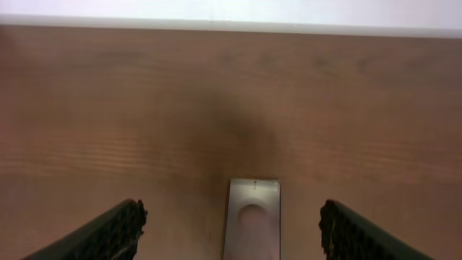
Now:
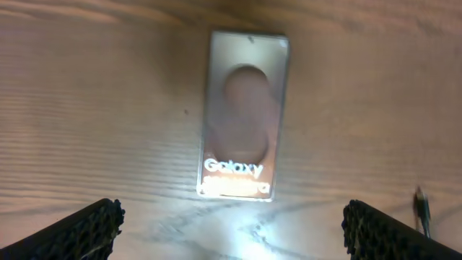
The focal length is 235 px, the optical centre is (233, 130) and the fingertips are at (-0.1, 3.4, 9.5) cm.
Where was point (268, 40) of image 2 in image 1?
[267, 189]
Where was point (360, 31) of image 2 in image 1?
[325, 181]
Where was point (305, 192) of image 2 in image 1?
out of view
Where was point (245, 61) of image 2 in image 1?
[252, 201]
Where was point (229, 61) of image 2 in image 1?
[242, 200]
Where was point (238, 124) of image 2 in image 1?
[249, 248]
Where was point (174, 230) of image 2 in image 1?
out of view
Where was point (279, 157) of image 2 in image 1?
out of view
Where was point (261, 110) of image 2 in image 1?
[265, 236]
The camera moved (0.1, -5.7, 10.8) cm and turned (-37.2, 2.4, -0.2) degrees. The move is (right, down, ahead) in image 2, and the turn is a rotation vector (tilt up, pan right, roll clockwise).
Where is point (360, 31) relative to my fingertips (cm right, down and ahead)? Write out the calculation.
Match in image 1: (325, 181)
Lens distortion: small
Corrected for the turn = (325, 181) rotated by (37.2, -2.4, 0.2) degrees = (320, 21)
Parallax in x = 320 - 360 = -40 px
Pixels from centre = 320 - 233 = 87 px
Depth = (focal length * move right - pixels from centre * move ahead) / parallax = (235 * 0.1 - 87 * 10.8) / (-40) = (23.5 - 939.6) / (-40) = -916.1 / (-40) = 22.9 cm
Right of the camera ≈ 12.6 cm
Down from the camera ≈ -9.7 cm
From the fingertips = (right, down, depth) - fingertips = (12.6, -9.7, 22.9) - (-0.1, 3.4, 9.5) = (12.7, -13.1, 13.4) cm
Between the fingers? no
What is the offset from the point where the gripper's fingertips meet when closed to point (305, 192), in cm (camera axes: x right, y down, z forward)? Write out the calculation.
Match in image 1: out of view, so can't triangulate
Depth by eye ≈ 25.5 cm
Right of the camera = (x - centre x) * depth / focal length = (305 - 233) * 25.5 / 235 = 7.8 cm
Down from the camera = (y - centre y) * depth / focal length = (192 - 130) * 25.5 / 235 = 6.7 cm
From the fingertips = (right, down, depth) - fingertips = (7.8, 6.7, 25.5) - (-0.1, 3.4, 9.5) = (7.9, 3.3, 16.0) cm
Between the fingers? no
